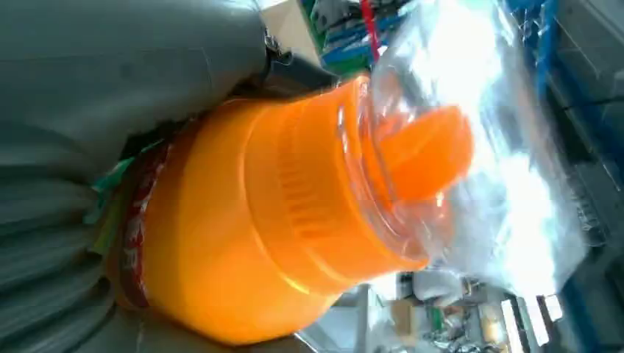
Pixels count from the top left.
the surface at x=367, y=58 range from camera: 240.4 centimeters
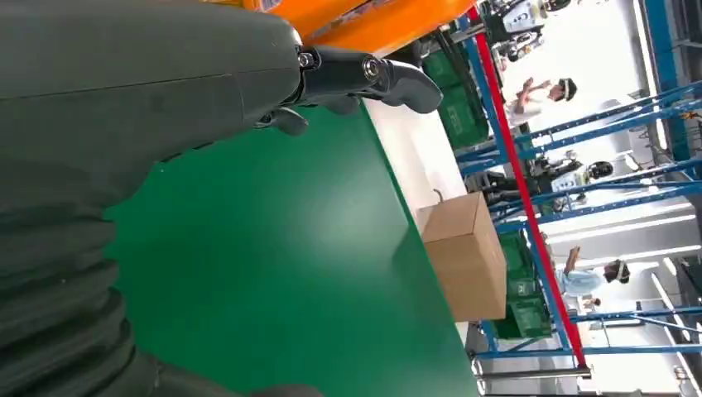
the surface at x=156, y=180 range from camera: 27.7 centimeters
